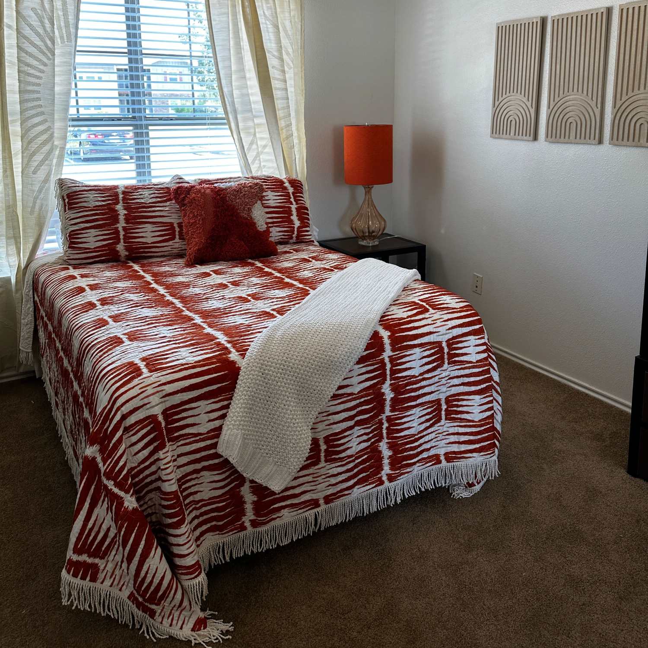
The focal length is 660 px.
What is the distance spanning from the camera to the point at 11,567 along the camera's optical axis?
1.87 m

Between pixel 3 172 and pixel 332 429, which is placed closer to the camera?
pixel 332 429

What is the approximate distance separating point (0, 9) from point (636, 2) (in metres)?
2.50

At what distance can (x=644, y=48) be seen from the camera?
2.38 m

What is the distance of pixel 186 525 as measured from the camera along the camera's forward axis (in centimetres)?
165

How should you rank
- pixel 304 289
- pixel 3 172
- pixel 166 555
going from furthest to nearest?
pixel 3 172, pixel 304 289, pixel 166 555

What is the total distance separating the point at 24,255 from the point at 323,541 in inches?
78.1

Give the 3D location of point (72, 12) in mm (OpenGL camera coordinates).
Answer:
(-1104, 1366, -2885)

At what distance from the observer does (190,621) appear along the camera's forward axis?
1.63m

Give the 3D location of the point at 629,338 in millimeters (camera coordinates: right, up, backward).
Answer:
(1246, -61, -2684)

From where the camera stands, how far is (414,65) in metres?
3.61

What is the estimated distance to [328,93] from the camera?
3.61 metres

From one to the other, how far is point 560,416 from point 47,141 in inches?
99.3

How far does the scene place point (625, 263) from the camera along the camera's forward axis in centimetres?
264

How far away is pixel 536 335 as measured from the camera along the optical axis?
314 cm

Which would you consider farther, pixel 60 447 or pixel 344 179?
pixel 344 179

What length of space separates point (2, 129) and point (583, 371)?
275 centimetres

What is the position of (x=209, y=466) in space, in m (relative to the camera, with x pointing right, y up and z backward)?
(-0.30, -0.37, -1.73)

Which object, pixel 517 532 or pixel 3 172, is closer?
pixel 517 532

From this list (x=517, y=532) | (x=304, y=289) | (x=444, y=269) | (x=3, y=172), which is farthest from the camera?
(x=444, y=269)

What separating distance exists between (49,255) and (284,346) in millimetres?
1723

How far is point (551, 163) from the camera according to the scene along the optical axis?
2883 mm

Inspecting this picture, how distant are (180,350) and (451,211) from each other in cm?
216
